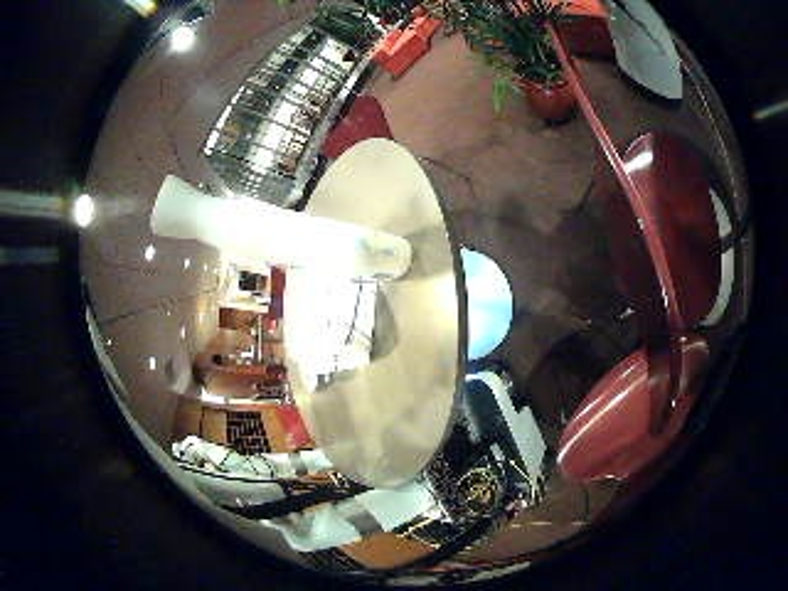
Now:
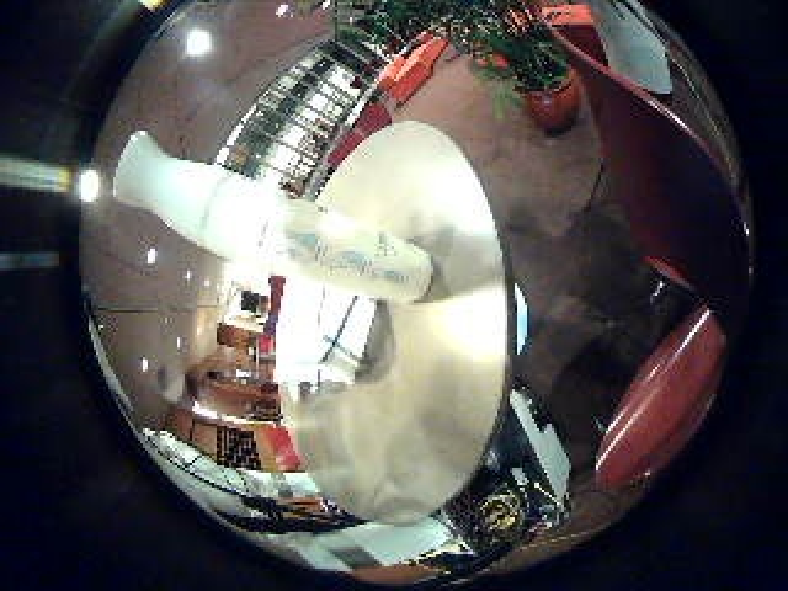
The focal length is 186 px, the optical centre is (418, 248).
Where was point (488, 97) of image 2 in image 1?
[488, 79]
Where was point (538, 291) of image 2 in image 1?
[523, 284]
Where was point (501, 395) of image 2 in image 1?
[449, 410]
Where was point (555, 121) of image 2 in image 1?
[555, 113]
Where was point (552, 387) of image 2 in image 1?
[532, 375]
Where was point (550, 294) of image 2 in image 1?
[535, 287]
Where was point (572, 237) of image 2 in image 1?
[561, 234]
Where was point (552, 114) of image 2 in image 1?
[552, 106]
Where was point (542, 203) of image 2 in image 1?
[535, 197]
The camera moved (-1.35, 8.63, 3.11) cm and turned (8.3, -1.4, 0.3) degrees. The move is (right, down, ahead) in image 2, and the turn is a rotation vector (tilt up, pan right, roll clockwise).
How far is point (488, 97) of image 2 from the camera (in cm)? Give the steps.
Same point in image 1: (488, 79)
Lens distortion: too large to triangulate
Estimated depth ≈ 130.7 cm
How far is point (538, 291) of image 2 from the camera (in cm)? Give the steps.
Same point in image 1: (523, 284)
Lens distortion: too large to triangulate
Estimated depth ≈ 71.5 cm
